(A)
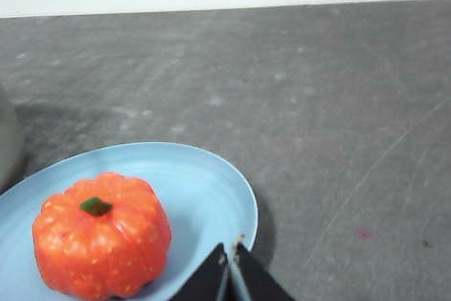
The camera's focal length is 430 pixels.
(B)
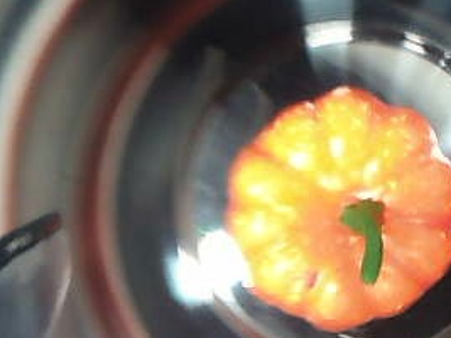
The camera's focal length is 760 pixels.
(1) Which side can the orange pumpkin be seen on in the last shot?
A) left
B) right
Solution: B) right
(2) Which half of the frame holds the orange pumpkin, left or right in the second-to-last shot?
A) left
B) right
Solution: A) left
